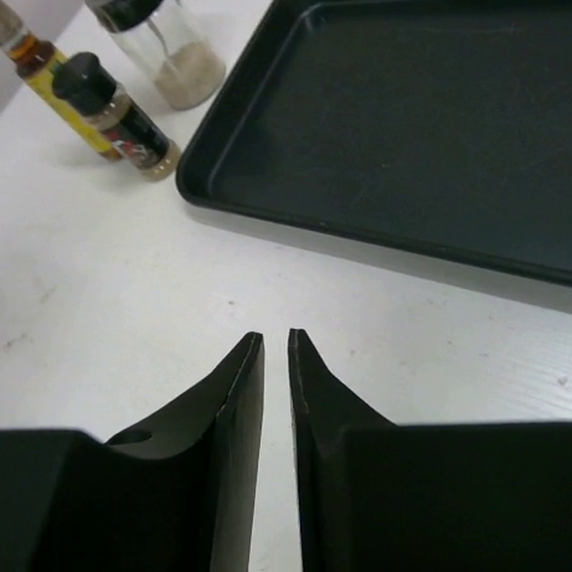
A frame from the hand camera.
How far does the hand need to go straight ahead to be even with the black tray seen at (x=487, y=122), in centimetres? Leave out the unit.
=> 19.0
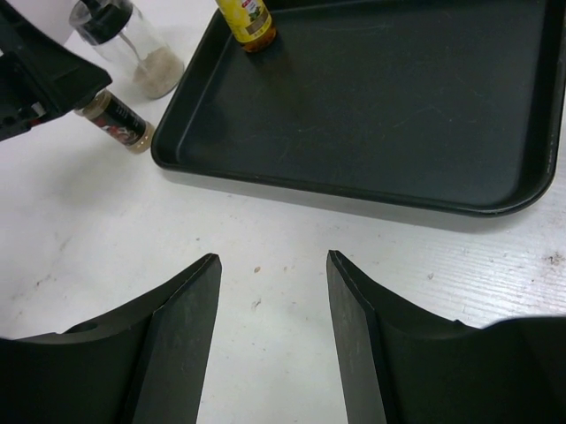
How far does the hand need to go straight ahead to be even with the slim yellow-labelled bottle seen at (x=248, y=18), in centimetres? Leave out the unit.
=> 29.4
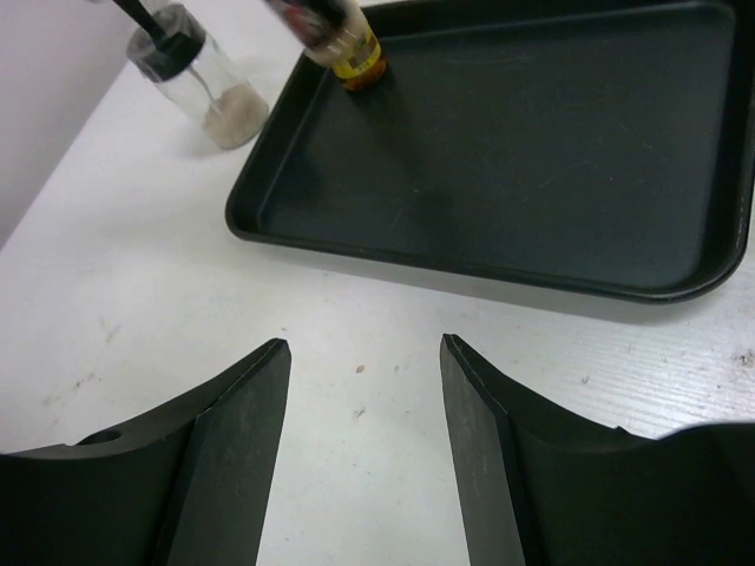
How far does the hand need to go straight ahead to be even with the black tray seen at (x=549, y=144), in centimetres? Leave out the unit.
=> 18.3
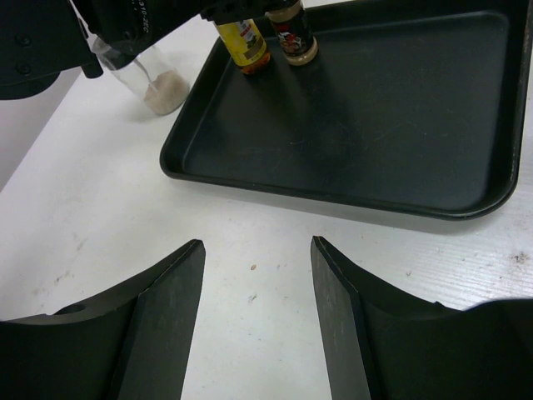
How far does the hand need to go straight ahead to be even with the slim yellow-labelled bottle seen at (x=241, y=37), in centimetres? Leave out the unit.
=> 29.6
